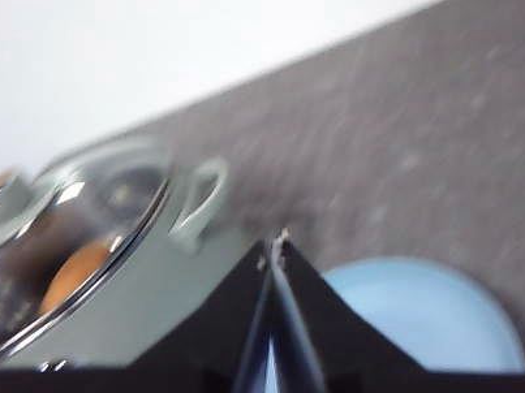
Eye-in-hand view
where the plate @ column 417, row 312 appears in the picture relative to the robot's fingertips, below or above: below
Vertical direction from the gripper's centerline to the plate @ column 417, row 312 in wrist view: down
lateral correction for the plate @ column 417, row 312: right
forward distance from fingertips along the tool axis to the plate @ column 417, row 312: 19.3 cm
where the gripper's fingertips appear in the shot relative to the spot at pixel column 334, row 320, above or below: above
